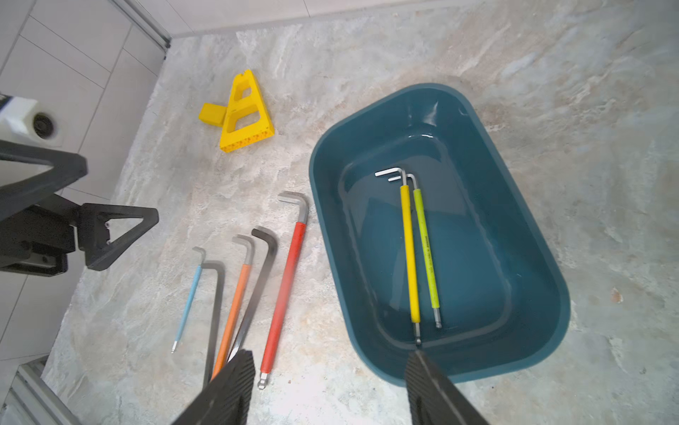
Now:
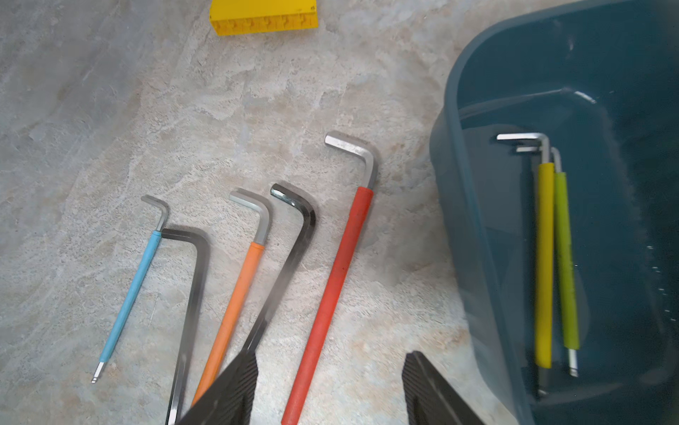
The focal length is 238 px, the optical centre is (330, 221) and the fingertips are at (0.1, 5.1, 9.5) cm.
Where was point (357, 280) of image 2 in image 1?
[301, 279]
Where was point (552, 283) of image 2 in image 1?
[415, 263]
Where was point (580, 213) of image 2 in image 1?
[434, 213]
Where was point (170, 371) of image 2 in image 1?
[207, 344]
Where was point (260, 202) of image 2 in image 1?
[247, 240]
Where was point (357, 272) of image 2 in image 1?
[301, 274]
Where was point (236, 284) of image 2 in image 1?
[236, 289]
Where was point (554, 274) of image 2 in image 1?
[415, 257]
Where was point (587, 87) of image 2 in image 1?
[429, 130]
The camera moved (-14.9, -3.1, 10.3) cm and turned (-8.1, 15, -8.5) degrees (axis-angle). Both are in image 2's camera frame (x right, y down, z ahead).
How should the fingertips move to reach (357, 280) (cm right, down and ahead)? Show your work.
Match in image 1: (301, 279)
Lens distortion: small
Without the rotation = (301, 279) rotated by (8.1, -15, 8.5) degrees = (229, 237)
Disparity in x = 229 - 357 = -128 px
Pixels from centre = 229 - 330 = -101 px
Depth = (focal length * move right - pixels from centre * move ahead) / disparity = (238 * (-14.9) - (-101) * 10.3) / (-128) = (-3546.2 - (-1040.3)) / (-128) = -2505.9 / (-128) = 19.6 cm
Right of the camera: about 2.2 cm
Down from the camera: about 4.5 cm
From the fingertips = (right, down, depth) - fingertips = (2.2, 4.5, 19.6) - (0.1, 5.1, 9.5) = (2.1, -0.6, 10.1) cm
Would closing now pinch that exact spot? no
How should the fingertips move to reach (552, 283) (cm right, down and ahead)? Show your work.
Match in image 1: (415, 263)
Lens distortion: small
Without the rotation = (415, 263) rotated by (8.1, -15, 8.5) degrees = (345, 234)
Disparity in x = 345 - 552 = -207 px
Pixels from centre = 345 - 330 = 15 px
Depth = (focal length * move right - pixels from centre * move ahead) / disparity = (238 * (-14.9) - 15 * 10.3) / (-207) = (-3546.2 - 154.5) / (-207) = -3700.7 / (-207) = 17.9 cm
Right of the camera: about 16.7 cm
Down from the camera: about 4.3 cm
From the fingertips = (right, down, depth) - fingertips = (16.7, 4.3, 17.9) - (0.1, 5.1, 9.5) = (16.6, -0.8, 8.4) cm
Would closing now pinch that exact spot? no
